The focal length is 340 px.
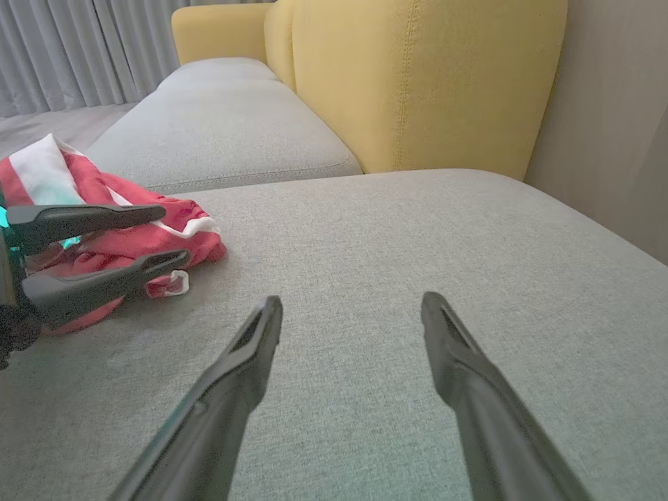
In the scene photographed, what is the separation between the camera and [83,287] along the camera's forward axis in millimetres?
182

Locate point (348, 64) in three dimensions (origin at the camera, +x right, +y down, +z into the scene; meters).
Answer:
(0.032, -0.387, 0.746)

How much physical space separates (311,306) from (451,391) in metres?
0.169

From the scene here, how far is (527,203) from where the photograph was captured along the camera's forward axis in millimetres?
395

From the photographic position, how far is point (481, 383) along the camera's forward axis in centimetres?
7.0

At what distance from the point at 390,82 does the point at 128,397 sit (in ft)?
1.869

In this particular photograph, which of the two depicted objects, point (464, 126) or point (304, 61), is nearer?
point (464, 126)

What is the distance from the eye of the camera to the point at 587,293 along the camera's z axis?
25.4 centimetres

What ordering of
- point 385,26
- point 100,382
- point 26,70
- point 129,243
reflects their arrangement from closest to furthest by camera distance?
point 100,382 < point 129,243 < point 385,26 < point 26,70

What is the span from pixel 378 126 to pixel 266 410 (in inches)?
22.31

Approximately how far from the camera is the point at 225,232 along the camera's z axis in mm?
327

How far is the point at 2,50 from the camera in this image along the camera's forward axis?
2813mm

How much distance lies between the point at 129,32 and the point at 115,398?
373.4 cm

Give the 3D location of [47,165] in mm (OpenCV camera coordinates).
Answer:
(-194, -58, 239)

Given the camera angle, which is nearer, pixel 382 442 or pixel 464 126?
pixel 382 442

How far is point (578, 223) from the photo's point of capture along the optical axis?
1.176ft

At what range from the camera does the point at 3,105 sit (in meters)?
2.975

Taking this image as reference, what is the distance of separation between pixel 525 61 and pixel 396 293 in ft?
1.733

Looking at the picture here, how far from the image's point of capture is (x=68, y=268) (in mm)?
225

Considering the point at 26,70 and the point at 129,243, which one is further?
the point at 26,70

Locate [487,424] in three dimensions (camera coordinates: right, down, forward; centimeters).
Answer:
(3.0, 3.4, 6.3)

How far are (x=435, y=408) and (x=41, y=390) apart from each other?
0.221 metres

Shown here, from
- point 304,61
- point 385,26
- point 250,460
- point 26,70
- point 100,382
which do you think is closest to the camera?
point 250,460
